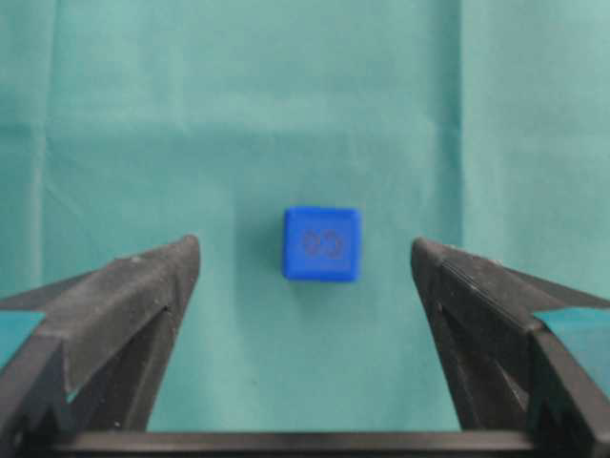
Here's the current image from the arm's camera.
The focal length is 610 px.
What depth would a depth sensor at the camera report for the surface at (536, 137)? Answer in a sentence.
I'd say 0.355 m.

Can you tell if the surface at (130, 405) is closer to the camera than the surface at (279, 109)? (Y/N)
Y

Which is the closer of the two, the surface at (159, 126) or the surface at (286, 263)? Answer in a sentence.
That would be the surface at (286, 263).

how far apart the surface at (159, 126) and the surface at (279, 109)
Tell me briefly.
0.071 m or so.

